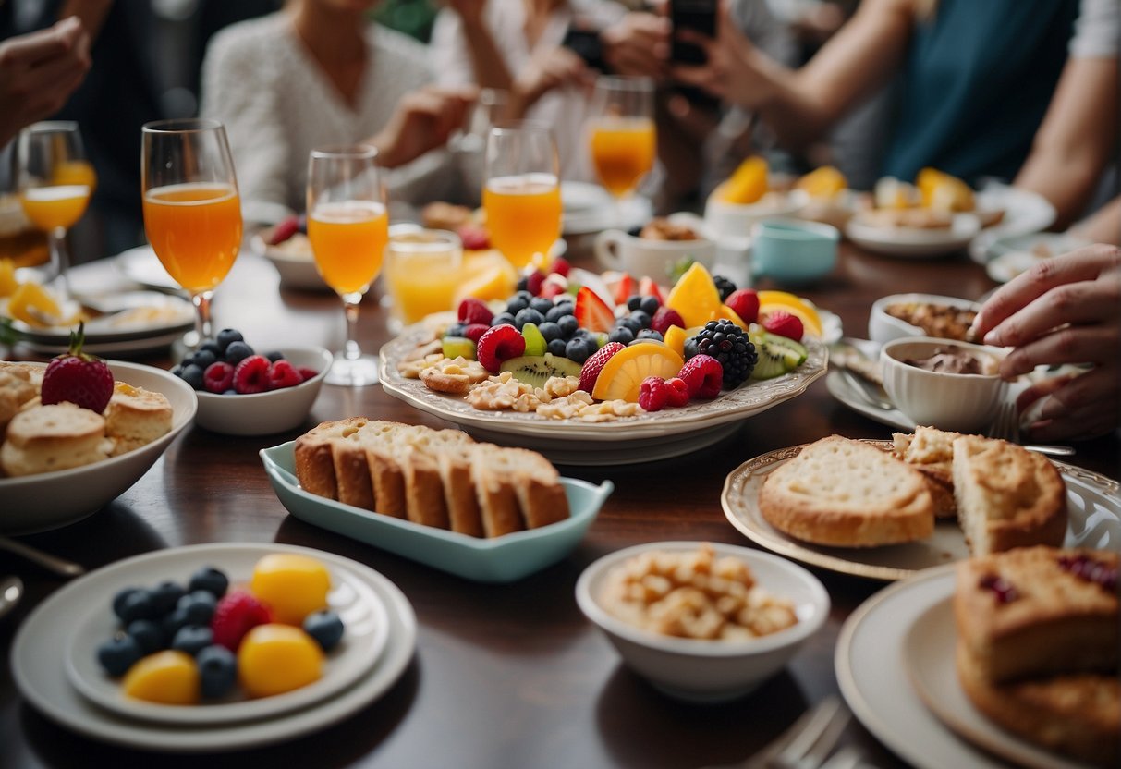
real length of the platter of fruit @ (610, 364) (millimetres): 289
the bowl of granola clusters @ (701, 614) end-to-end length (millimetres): 116
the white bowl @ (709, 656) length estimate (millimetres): 109
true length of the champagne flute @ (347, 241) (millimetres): 181
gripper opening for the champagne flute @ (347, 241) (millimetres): 58
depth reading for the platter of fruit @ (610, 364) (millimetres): 900
